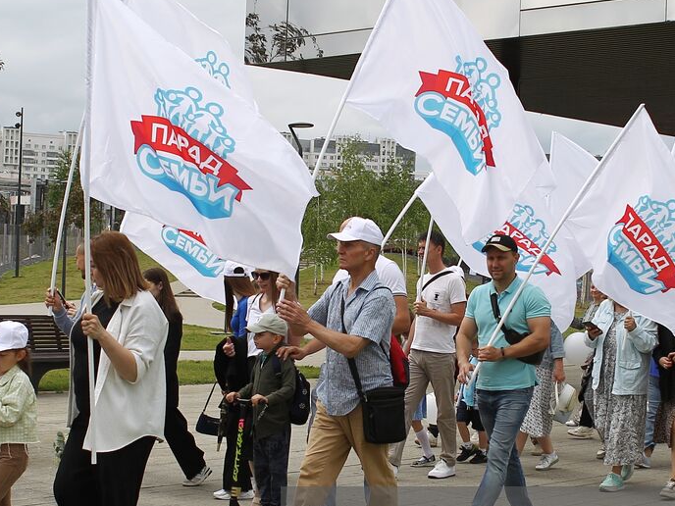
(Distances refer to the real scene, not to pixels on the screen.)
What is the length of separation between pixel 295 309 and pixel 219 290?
2.91 m

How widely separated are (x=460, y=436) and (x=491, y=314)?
4340 mm

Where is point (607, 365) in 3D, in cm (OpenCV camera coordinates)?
(242, 101, 1149)

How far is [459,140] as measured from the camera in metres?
8.80

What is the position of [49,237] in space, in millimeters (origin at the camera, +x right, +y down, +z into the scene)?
(-14361, -761, 62753)

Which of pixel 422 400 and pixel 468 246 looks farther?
pixel 422 400

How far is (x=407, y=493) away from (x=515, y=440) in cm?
215

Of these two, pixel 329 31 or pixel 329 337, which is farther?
pixel 329 31

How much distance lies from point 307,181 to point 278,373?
1921mm

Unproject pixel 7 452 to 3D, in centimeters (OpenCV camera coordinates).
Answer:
(-170, 103, 647)

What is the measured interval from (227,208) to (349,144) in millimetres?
55291

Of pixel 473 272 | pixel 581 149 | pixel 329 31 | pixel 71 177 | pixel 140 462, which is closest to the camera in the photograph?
pixel 140 462

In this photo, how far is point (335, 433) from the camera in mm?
6857

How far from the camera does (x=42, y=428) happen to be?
13.7m

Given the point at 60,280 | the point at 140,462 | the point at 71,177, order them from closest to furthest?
the point at 140,462
the point at 71,177
the point at 60,280

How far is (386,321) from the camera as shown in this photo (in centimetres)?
674

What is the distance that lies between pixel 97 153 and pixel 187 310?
3614 cm

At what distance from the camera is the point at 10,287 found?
159 ft

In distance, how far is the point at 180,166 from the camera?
257 inches

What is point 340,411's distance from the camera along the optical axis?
6775 millimetres

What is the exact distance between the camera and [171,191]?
6467 mm

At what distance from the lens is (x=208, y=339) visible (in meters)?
28.5
